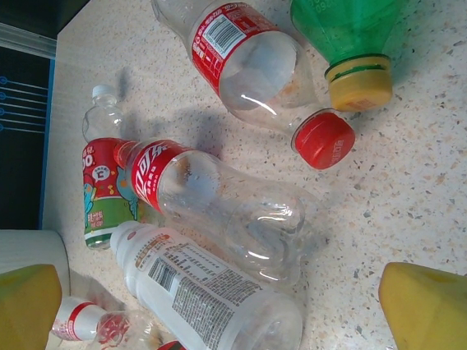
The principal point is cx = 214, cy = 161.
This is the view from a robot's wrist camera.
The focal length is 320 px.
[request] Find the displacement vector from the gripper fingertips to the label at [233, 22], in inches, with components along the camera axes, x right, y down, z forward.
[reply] (0.5, -4.9, 4.5)
